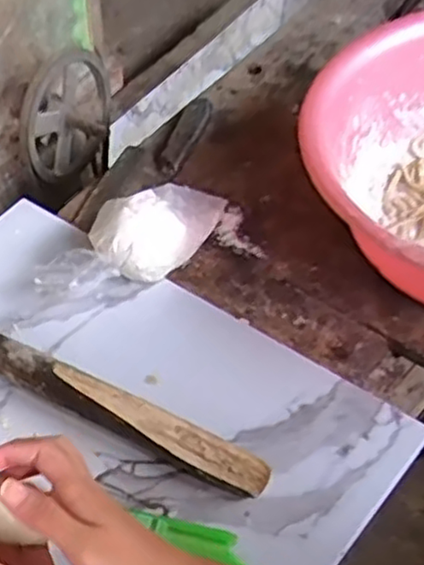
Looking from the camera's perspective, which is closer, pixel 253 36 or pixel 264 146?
pixel 264 146

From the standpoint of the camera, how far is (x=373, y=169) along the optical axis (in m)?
0.805

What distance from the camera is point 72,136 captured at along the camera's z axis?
1.148 metres

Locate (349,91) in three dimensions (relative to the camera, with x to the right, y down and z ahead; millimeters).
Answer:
(132, -184, 758)

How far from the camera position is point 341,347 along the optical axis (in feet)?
2.172

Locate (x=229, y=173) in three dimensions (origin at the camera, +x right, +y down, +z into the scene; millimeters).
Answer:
(16, -120, 834)

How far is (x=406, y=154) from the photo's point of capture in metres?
0.820

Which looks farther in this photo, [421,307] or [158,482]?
[421,307]

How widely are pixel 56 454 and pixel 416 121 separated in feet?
2.047

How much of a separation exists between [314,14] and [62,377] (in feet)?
2.239

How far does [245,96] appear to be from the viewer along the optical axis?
0.918 metres

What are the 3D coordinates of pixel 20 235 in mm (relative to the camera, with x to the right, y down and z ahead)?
(-206, -49, 733)

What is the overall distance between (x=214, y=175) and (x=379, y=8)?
0.368 meters

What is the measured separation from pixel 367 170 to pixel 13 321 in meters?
0.413

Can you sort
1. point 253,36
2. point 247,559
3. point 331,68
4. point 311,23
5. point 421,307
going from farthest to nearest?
point 253,36, point 311,23, point 331,68, point 421,307, point 247,559

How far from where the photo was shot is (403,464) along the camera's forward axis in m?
0.564

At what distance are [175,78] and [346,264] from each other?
153.1cm

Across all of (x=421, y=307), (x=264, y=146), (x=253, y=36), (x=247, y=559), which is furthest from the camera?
(x=253, y=36)

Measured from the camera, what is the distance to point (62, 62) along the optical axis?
105.3 cm

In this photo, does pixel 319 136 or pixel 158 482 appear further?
pixel 319 136

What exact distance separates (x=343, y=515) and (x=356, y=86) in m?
0.439

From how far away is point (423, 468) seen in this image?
1.463 m

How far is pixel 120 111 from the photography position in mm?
2042
